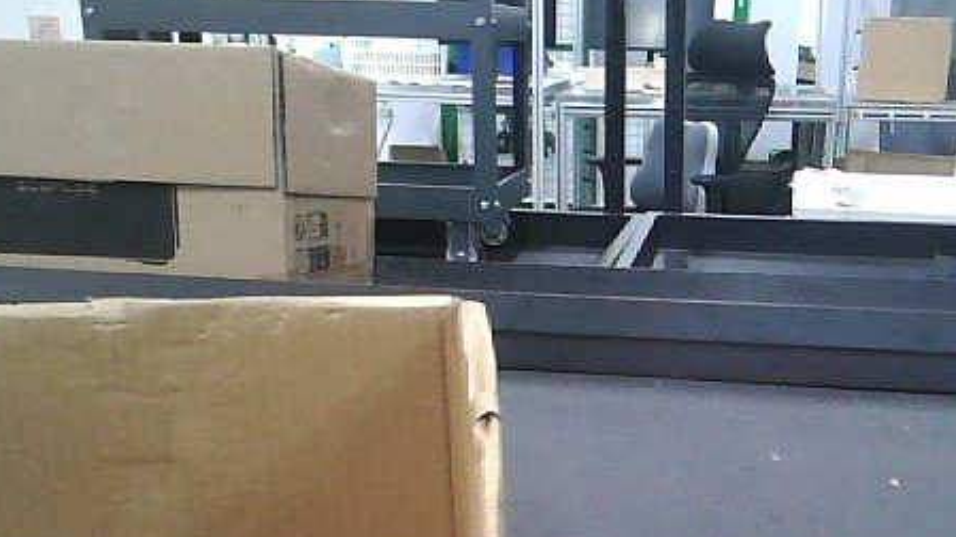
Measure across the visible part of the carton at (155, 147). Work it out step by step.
Actual size ≈ 22.9 cm
Endpoints: (151, 268), (160, 45)
Size in pixels = √((160 − 151)² + (268 − 45)²) = 223 px
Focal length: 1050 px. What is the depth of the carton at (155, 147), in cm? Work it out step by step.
Depth = focal length × actual size ÷ size in pixels = 1050 × 22.9 ÷ 223 = 107.8 cm
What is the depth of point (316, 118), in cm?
109.7
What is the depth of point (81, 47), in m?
1.031
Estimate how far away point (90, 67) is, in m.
1.035
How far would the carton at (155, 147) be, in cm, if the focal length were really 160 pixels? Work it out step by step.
Depth = focal length × actual size ÷ size in pixels = 160 × 22.9 ÷ 223 = 16.4 cm
